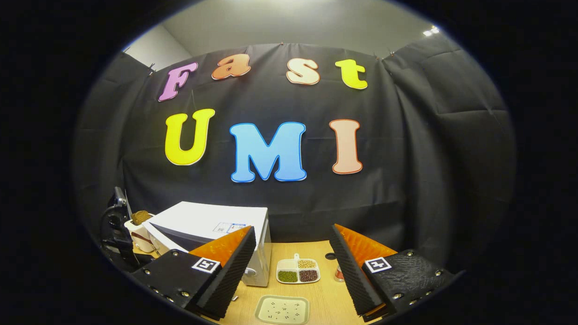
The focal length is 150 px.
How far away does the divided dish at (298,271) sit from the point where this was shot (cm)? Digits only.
40.3

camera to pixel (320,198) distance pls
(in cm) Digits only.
63.4

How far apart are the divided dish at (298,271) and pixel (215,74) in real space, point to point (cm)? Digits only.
111.9

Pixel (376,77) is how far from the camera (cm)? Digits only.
67.2

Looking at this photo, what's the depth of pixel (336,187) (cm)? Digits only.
63.9

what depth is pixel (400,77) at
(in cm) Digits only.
58.2

